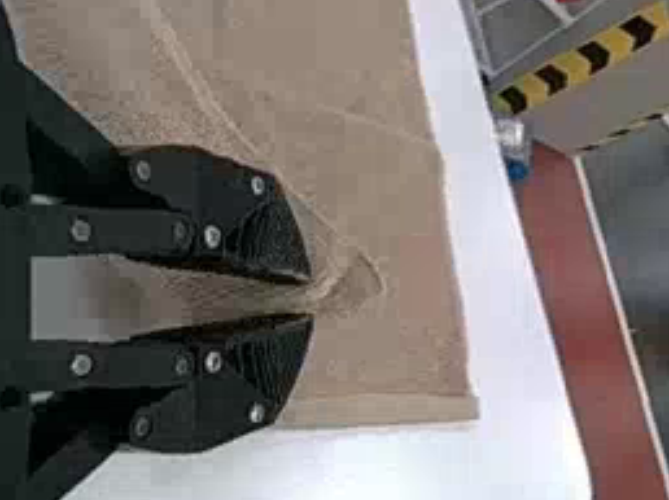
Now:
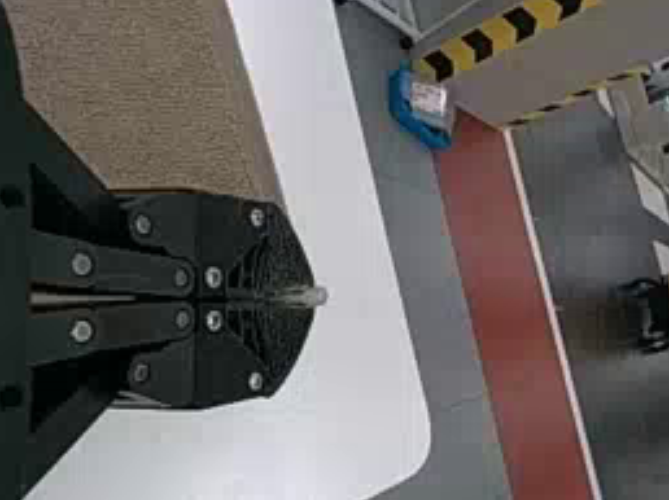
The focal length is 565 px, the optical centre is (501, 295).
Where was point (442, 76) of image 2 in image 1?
[516, 110]
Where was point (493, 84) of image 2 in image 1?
[567, 115]
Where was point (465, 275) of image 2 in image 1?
[544, 302]
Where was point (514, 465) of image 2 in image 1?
[597, 489]
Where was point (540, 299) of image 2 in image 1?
[615, 321]
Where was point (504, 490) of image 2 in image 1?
out of view
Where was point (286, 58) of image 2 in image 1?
[460, 152]
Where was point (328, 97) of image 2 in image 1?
[490, 181]
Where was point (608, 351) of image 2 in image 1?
out of view
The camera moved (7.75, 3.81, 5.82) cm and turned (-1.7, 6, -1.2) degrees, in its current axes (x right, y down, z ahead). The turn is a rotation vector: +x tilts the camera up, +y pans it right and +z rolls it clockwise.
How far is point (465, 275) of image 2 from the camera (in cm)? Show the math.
Match in image 1: (544, 302)
Lens distortion: small
Without the rotation = (544, 302) rotated by (1.7, -6, 1.2) degrees = (485, 286)
Parallax in x = 485 - 465 = 20 px
Pixels from centre = 485 - 501 = -16 px
Depth = (focal length * move right - pixels from centre * move ahead) / parallax = (565 * 7.75 - (-16) * 5.82) / 20 = (4378.75 - (-93.12)) / 20 = 4471.87 / 20 = 223.6 cm
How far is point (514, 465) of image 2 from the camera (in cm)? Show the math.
Match in image 1: (597, 489)
Lens distortion: small
Without the rotation = (597, 489) rotated by (1.7, -6, 1.2) degrees = (533, 470)
Parallax in x = 533 - 514 = 19 px
Pixels from centre = 533 - 501 = 32 px
Depth = (focal length * move right - pixels from centre * move ahead) / parallax = (565 * 7.75 - 32 * 5.82) / 19 = (4378.75 - 186.24) / 19 = 4192.51 / 19 = 220.7 cm
